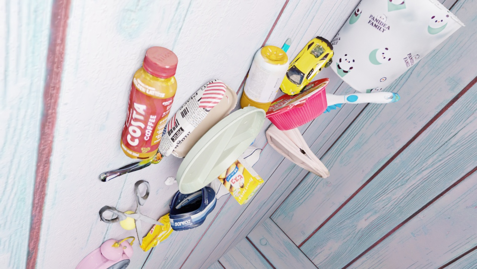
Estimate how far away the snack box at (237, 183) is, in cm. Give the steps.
Edge pixels: (228, 168), (253, 195)
Actual size across the line of sight ~ 9.9 cm
Size in the image = sqrt((253 - 228)**2 + (195 - 168)**2) = 37 px
Focal length ~ 340 px
Distance = focal length * actual size / size in the image = 340 * 9.9 / 37 = 91.0 cm
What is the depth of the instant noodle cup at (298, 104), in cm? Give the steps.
Edge pixels: (266, 117), (325, 90)
Actual size across the line of sight ~ 16.1 cm
Size in the image = sqrt((325 - 266)**2 + (117 - 90)**2) = 65 px
Distance = focal length * actual size / size in the image = 340 * 16.1 / 65 = 84.2 cm
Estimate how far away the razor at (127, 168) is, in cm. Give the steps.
Edge pixels: (99, 179), (163, 155)
Actual size across the line of sight ~ 12.0 cm
Size in the image = sqrt((163 - 99)**2 + (179 - 155)**2) = 68 px
Distance = focal length * actual size / size in the image = 340 * 12.0 / 68 = 60.0 cm
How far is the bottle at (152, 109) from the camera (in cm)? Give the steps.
Edge pixels: (161, 46), (139, 159)
Actual size across the line of sight ~ 15.8 cm
Size in the image = sqrt((161 - 139)**2 + (159 - 46)**2) = 115 px
Distance = focal length * actual size / size in the image = 340 * 15.8 / 115 = 46.7 cm
